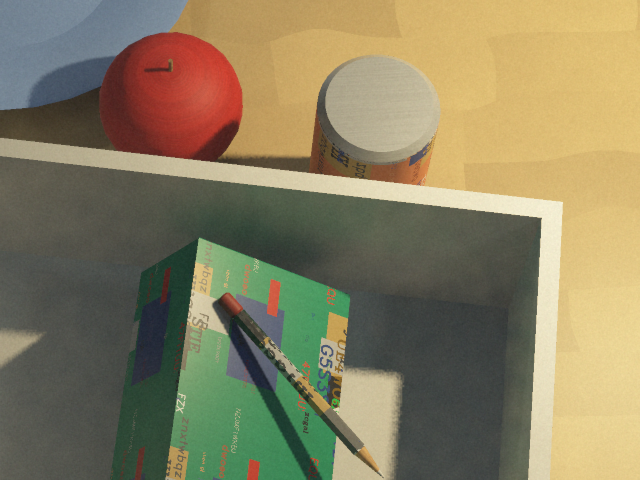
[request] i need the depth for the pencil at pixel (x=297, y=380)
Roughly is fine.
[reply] Approximately 39 inches.
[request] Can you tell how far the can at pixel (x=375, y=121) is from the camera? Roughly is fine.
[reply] Approximately 41 inches.
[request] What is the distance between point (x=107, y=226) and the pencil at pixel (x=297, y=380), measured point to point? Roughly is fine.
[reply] Approximately 6 inches.
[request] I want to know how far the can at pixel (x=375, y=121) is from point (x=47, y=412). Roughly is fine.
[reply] Approximately 10 inches.
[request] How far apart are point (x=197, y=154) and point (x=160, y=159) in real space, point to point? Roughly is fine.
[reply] Approximately 3 inches.
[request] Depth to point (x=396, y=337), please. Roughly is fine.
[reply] Approximately 44 inches.
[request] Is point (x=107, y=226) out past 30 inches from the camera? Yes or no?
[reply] Yes.
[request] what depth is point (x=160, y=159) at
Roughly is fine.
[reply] Approximately 40 inches.
